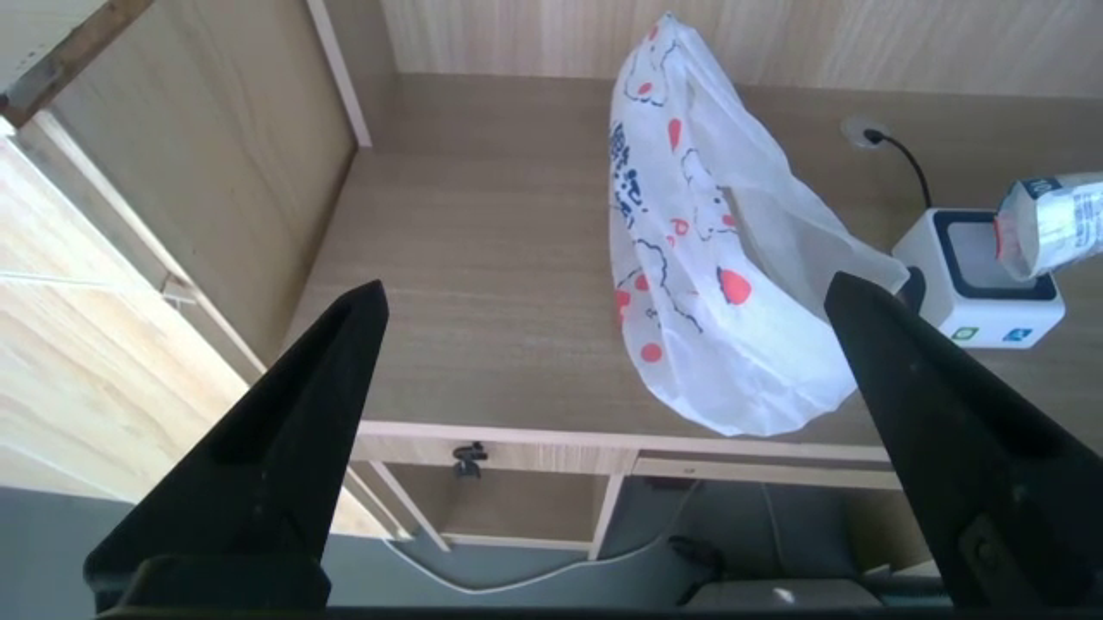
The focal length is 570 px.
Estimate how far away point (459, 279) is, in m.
0.537
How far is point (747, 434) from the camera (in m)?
0.439
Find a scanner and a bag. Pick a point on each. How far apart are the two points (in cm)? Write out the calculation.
Scanner: pixel (983, 285), depth ≈ 47.3 cm
Bag: pixel (716, 276), depth ≈ 40.9 cm
Difference across the image ≈ 24.3 cm
Depth difference = 47.3 - 40.9 = 6.4 cm
Distance = √(difference across the image² + depth difference²) = √(24.3² + 6.4²) = 25.1 cm
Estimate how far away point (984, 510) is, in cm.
8.1
